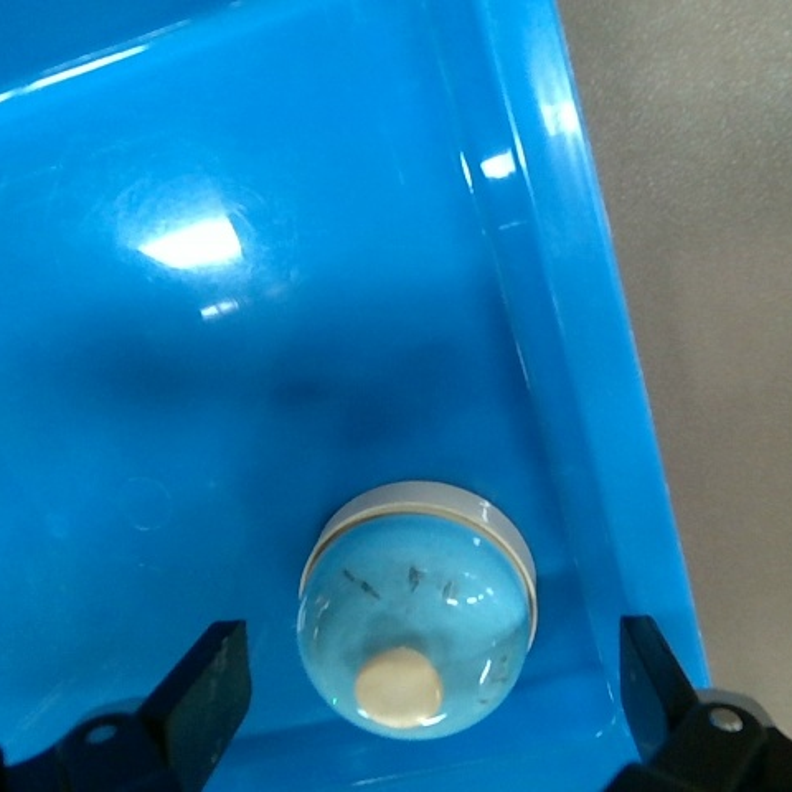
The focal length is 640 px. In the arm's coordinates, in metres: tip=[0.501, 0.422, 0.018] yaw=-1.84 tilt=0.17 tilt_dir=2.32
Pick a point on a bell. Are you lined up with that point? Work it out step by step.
Bell: pixel (414, 611)
Going straight down, the gripper lands at: (433, 630)
Gap right in the image ≈ -0.002 m
Gap up in the image ≈ 0.017 m
Image right, in the arm's axes = (cos(yaw), sin(yaw)) = (cos(-1.84), sin(-1.84)) = (-0.266, -0.964)
Image up, in the arm's axes = (-sin(yaw), cos(yaw)) = (0.964, -0.266)
Move = gap right × image right + gap up × image up = -0.002 × (-0.266, -0.964) + 0.017 × (0.964, -0.266) = (0.017, -0.003) m
Goal = tip + move = (0.501, 0.422) + (0.017, -0.003) = (0.518, 0.419) m
Length of the move = √(0.017² + (-0.003)²) = 0.017 m
Lined up (within 0.02 m)? 0.017 < 0.02, so yes
